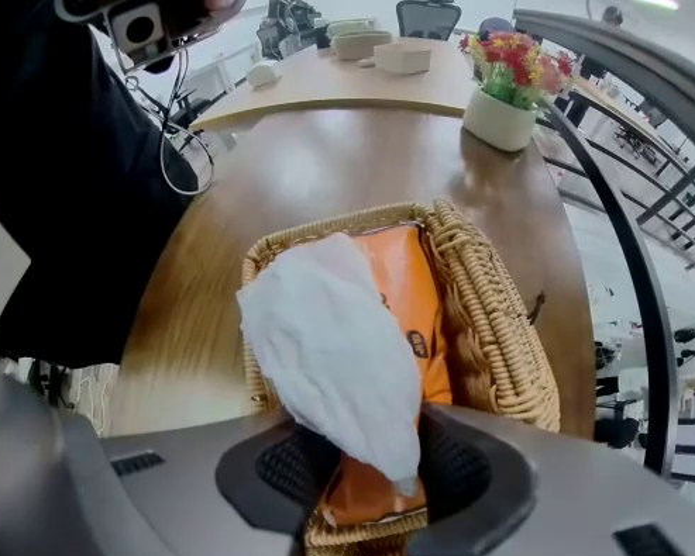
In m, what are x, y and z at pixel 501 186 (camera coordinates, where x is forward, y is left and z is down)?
(0.259, -0.223, -0.144)

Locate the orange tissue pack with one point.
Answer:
(420, 294)

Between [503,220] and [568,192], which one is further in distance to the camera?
[568,192]

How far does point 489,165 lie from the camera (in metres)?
0.282

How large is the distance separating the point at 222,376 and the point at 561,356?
1.180 ft

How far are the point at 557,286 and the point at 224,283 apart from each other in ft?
1.314

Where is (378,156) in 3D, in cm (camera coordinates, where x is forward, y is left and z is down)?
(31.4, -4.4, -19.2)

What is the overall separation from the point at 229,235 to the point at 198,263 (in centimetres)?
5.8

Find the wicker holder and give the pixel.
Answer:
(498, 323)

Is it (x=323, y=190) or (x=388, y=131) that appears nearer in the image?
(x=323, y=190)

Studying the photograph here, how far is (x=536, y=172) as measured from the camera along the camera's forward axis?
267mm

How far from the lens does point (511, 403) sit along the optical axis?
7.3 centimetres

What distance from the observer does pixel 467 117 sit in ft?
1.034

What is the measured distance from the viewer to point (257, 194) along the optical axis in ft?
1.031

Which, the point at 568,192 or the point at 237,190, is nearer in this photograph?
the point at 237,190

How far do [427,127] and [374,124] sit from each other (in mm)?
100

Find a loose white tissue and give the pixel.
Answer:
[334, 352]

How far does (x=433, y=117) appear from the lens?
360 mm

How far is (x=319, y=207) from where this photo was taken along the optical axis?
0.279 meters

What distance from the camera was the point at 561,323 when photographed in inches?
6.30
